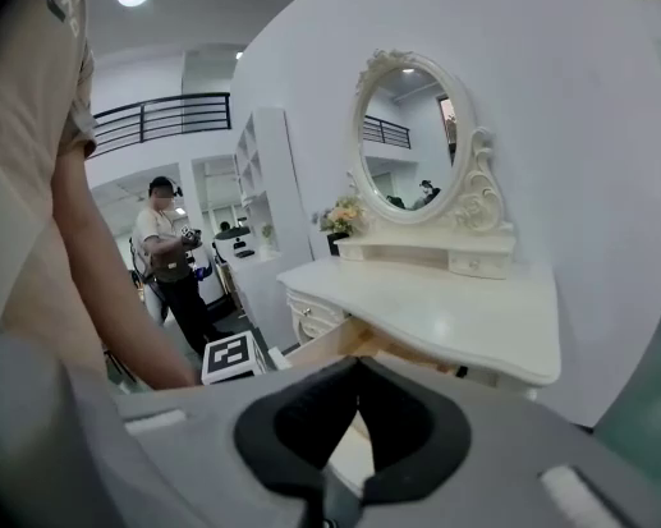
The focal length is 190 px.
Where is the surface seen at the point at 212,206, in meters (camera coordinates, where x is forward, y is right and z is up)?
(3.755, -2.504, 1.189)

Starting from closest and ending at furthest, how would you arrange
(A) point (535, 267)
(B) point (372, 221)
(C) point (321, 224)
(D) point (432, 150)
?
(A) point (535, 267)
(D) point (432, 150)
(B) point (372, 221)
(C) point (321, 224)

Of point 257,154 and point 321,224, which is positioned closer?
point 321,224

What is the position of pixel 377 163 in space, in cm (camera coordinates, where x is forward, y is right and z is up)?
(80.6, 20.8, 46.7)

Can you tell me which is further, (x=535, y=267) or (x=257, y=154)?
(x=257, y=154)

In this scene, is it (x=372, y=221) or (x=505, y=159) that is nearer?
(x=505, y=159)

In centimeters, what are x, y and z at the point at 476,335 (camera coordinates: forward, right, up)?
(27.1, 25.2, -12.9)

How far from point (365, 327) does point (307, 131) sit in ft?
4.116

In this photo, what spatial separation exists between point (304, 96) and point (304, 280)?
121.4cm

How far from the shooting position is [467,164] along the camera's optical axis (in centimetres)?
45.9

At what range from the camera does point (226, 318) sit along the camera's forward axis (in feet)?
8.497

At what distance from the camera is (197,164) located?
2.830 meters

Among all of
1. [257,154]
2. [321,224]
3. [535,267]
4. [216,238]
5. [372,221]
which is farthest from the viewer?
[216,238]

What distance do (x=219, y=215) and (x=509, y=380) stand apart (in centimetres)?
464.5

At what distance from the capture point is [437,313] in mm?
366

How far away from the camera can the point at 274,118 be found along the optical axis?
130.1cm

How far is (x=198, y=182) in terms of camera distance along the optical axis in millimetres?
3307

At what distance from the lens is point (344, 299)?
54.8 centimetres

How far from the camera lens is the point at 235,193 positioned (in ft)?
13.139

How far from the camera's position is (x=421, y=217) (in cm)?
65.8

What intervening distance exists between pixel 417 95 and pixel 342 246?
2.390 feet

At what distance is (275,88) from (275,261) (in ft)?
5.016

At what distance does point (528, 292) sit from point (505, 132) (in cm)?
46.6
